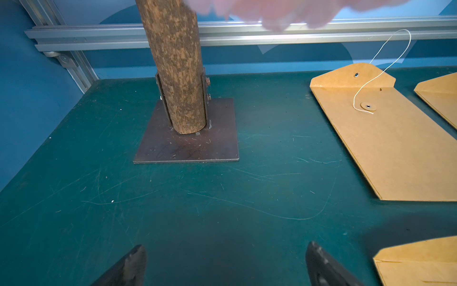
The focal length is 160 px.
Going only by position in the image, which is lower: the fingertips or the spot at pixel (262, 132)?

The fingertips

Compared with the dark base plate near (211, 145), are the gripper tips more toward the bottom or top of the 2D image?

Bottom

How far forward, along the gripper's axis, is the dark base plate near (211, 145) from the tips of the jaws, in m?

About 0.152 metres

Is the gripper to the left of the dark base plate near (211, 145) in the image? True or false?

False

